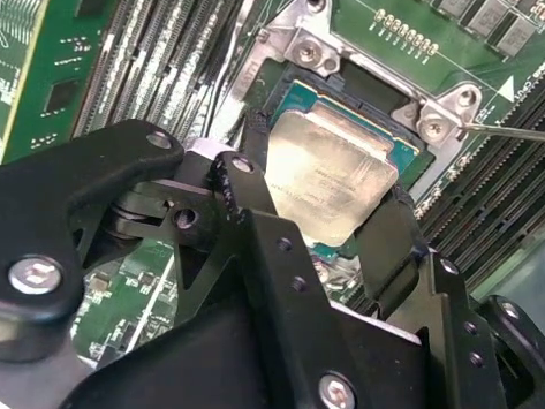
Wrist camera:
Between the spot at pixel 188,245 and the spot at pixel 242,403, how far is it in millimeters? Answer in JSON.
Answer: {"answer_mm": 50}
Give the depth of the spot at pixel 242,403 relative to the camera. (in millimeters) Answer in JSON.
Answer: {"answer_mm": 62}
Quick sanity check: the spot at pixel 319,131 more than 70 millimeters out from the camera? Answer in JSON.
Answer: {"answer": true}
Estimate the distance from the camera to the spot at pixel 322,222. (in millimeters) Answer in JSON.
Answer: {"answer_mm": 153}
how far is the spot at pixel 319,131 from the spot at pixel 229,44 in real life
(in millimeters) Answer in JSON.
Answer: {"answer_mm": 38}
